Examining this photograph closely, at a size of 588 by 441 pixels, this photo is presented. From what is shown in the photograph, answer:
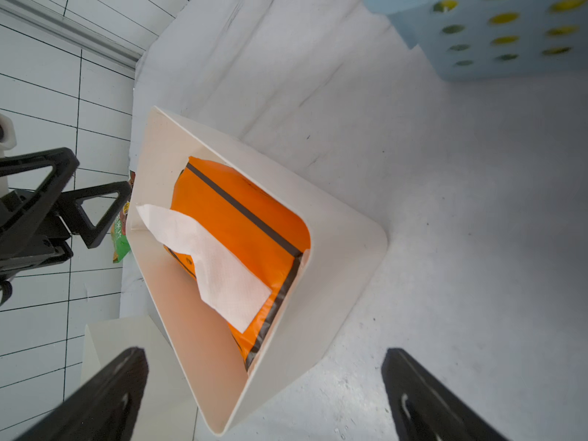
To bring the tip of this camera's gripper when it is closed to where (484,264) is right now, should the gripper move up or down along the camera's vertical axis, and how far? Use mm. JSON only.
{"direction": "up", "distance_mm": 29}

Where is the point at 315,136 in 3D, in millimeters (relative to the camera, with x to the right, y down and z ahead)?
(17, -68, 217)

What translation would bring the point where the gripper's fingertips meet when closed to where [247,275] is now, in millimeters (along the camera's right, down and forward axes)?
(-15, -22, 39)

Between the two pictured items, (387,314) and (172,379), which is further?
(172,379)

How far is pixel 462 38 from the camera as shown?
0.372 feet

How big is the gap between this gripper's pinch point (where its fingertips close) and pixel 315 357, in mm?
99

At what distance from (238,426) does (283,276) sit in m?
0.23

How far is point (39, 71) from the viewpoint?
0.44 m

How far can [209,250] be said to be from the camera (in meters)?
0.14

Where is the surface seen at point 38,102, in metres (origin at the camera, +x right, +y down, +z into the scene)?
(-0.521, -0.225, 0.442)

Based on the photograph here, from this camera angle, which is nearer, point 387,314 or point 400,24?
point 400,24

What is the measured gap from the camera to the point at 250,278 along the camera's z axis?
0.13 metres

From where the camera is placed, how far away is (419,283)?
0.530 feet

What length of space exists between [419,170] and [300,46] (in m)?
0.16

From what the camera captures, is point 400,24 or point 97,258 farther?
point 97,258

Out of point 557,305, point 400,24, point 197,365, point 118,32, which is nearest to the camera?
point 400,24

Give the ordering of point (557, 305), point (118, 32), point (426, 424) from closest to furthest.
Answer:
point (426, 424), point (557, 305), point (118, 32)

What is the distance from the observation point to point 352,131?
19.5cm

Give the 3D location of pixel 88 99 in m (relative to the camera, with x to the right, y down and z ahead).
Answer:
(-0.465, -0.255, 0.505)

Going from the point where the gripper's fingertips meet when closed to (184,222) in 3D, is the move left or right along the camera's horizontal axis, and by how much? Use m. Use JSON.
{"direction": "left", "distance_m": 0.064}

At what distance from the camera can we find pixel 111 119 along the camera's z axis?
1.791 feet

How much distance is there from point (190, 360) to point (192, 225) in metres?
0.09

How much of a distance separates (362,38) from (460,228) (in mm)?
145

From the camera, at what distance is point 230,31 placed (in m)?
0.31

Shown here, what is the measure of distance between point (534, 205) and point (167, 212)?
21.1 cm

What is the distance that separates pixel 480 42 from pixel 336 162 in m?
0.10

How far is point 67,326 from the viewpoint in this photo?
50.3 centimetres
